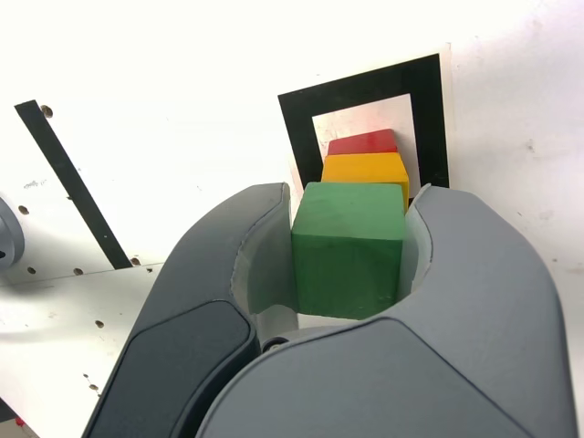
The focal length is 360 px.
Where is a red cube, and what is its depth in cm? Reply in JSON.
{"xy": [364, 141], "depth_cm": 21.8}
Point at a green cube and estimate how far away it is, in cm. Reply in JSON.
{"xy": [349, 252], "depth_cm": 11.2}
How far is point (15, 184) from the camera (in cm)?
29.2
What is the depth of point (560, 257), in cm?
25.2
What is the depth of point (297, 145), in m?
0.241
